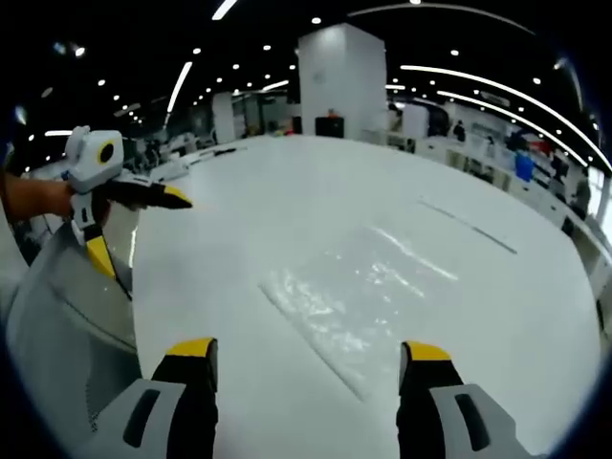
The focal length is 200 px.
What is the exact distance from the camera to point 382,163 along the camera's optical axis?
95.3 cm

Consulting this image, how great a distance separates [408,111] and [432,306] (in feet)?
8.485

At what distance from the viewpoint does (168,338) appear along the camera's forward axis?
7.15 inches

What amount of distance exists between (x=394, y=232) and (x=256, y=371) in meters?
0.329

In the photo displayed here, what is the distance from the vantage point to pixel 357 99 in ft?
7.513

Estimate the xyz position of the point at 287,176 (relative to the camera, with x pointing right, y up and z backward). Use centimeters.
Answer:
(-7.2, 24.5, -71.1)

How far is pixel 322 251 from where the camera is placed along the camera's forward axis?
32.3 centimetres

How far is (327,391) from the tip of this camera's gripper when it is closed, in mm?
79

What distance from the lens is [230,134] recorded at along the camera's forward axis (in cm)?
426.3

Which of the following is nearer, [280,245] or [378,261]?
[378,261]

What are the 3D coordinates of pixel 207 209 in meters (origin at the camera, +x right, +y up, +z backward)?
(-0.268, 0.089, -0.491)

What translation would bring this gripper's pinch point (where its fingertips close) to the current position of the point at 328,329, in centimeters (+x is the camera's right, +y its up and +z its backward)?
(1.2, -3.8, -7.6)

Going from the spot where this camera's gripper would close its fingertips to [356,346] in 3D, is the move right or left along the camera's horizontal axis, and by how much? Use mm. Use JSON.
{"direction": "right", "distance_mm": 39}

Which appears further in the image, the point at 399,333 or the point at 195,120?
the point at 195,120

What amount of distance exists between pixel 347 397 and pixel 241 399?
95mm

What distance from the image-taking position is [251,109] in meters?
4.128

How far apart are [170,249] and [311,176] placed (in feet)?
1.729

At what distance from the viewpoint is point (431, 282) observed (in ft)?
0.818

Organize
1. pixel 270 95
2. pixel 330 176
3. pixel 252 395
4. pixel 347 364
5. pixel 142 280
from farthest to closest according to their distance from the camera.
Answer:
1. pixel 270 95
2. pixel 330 176
3. pixel 142 280
4. pixel 347 364
5. pixel 252 395

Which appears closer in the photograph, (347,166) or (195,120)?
(347,166)

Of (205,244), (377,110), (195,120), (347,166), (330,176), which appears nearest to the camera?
(205,244)

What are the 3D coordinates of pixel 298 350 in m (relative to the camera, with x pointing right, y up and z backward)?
(-0.008, -0.108, -0.183)

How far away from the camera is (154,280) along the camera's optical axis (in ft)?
0.865

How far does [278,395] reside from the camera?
0.142 meters

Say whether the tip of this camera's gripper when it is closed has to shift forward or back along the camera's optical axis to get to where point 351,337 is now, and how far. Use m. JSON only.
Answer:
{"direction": "forward", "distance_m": 0.066}

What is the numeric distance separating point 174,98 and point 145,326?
18.258 ft

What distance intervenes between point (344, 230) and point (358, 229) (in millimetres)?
27
